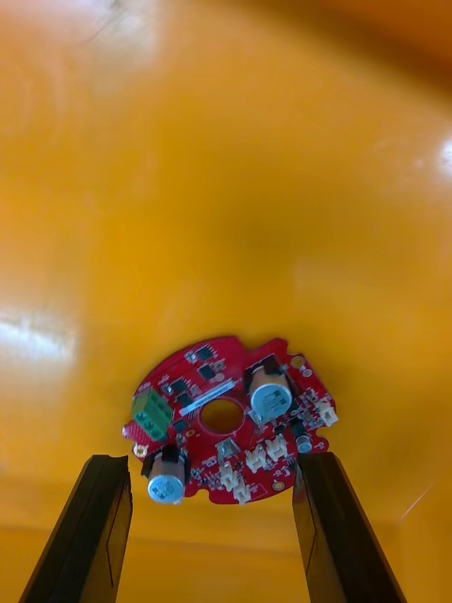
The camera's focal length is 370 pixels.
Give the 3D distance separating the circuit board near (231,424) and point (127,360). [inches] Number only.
2.3
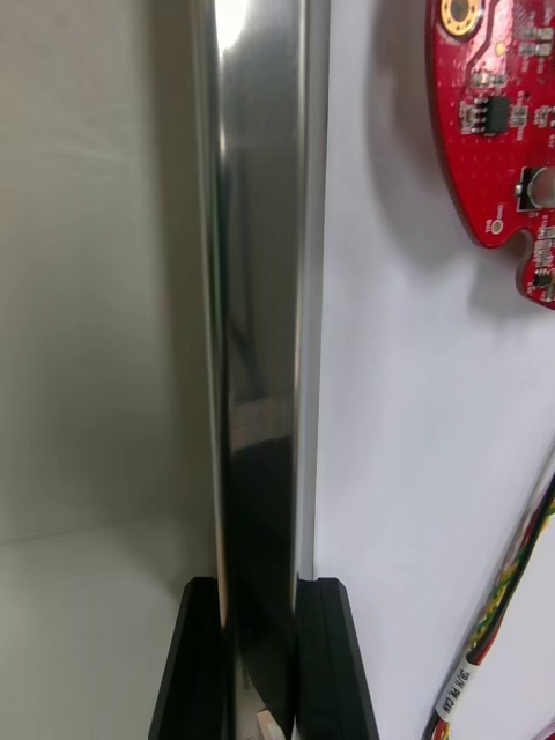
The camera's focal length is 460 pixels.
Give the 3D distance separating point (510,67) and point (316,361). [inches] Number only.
2.7
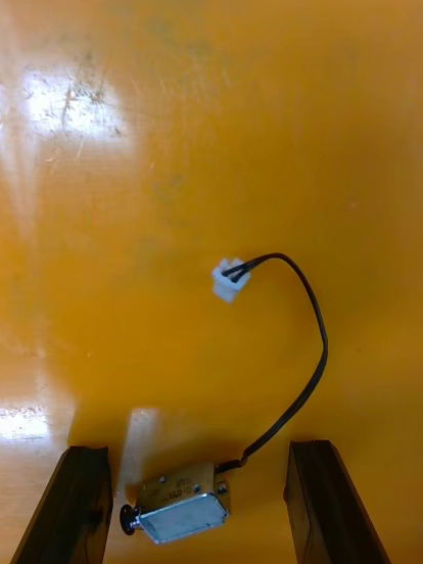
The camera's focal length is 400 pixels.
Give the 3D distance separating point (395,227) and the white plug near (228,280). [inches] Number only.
1.5
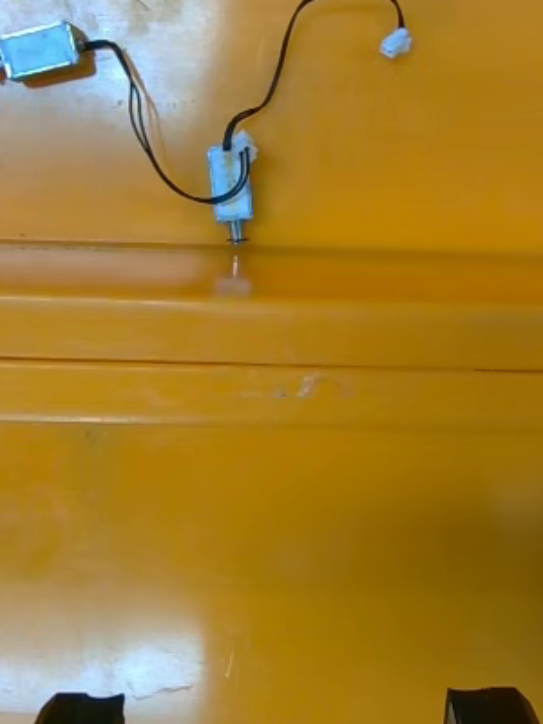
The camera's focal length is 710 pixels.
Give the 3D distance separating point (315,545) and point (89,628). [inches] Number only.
3.4
